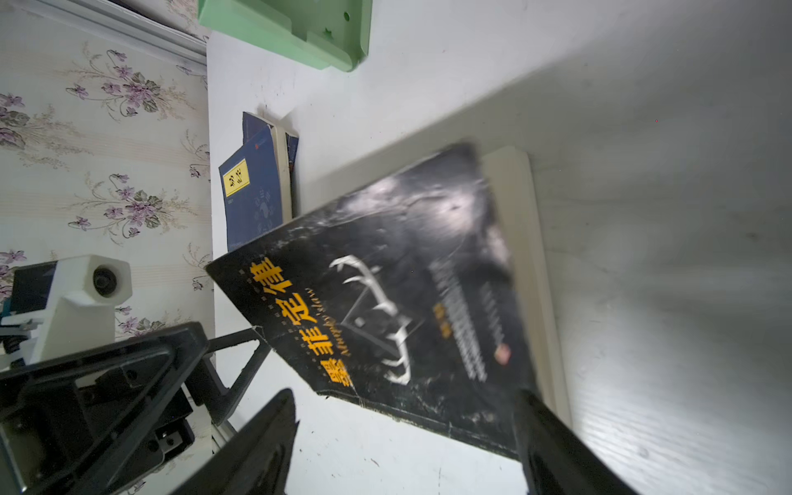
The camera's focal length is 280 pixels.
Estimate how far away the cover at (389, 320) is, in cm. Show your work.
Actual size ≈ 14.5 cm
Edges: (335, 200), (441, 434)
Size in pixels = √((441 - 335)² + (434 - 200)²) = 257 px
Distance = focal length · actual size / size in pixels = 280 · 14.5 / 257 = 15.8 cm
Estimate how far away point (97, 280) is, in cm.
19.1
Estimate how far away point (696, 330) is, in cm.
10.6
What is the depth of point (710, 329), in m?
0.104
